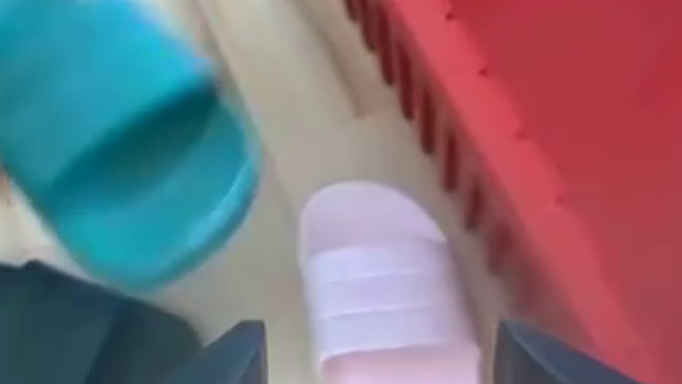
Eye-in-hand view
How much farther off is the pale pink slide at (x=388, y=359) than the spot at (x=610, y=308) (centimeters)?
19.2 centimeters
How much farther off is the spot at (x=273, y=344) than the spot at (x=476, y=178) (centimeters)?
6.1 centimeters
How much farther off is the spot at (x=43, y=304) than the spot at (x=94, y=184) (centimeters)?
14.6 centimeters
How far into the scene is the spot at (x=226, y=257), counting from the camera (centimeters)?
47.3 centimeters
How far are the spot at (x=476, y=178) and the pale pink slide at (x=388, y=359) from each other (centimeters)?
13.3 centimeters
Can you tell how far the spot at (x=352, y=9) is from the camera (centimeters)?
52.3 centimeters
